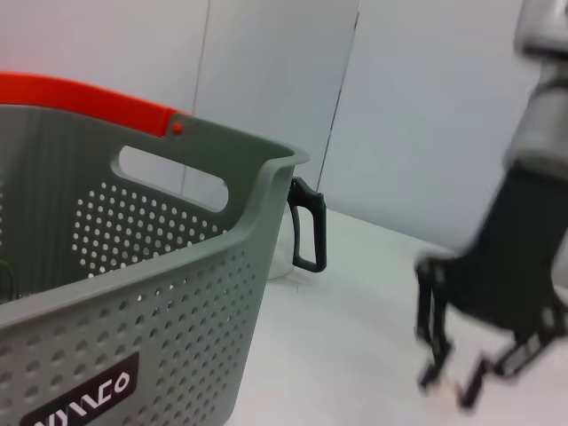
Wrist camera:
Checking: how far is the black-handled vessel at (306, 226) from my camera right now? I'd estimate 81.0 centimetres.
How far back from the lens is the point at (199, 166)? 39.7 centimetres, roughly.
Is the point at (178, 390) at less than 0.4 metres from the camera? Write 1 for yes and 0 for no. 1
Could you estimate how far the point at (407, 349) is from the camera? Looks like 52.4 centimetres.
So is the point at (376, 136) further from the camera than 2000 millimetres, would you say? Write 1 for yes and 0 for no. 0
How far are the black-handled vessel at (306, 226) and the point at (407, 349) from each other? It comes to 31.9 centimetres.
